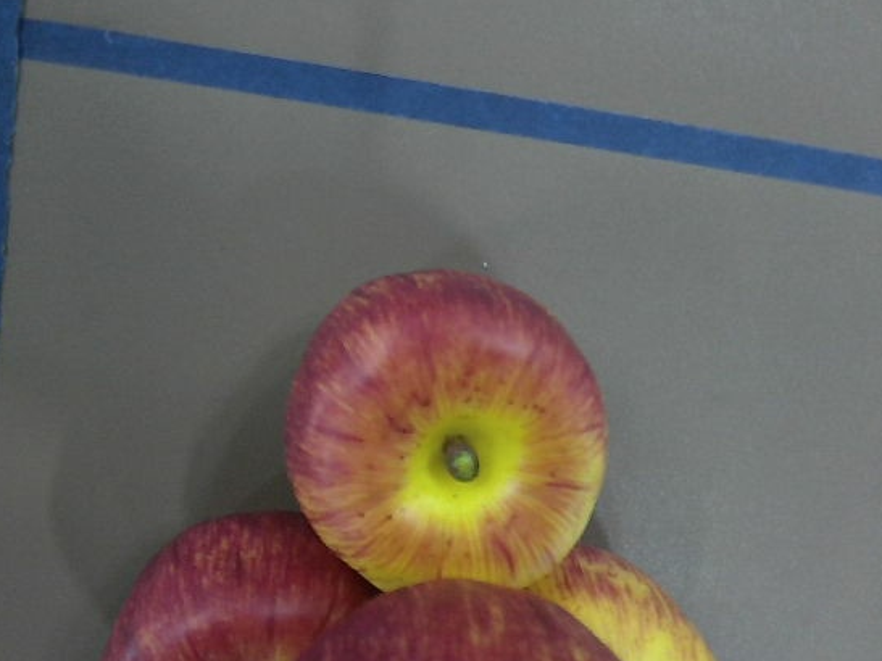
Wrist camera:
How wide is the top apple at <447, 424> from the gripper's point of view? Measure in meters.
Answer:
The top apple at <447, 424>: about 0.063 m.
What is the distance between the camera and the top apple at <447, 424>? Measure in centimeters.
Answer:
I'd say 14.1 cm.
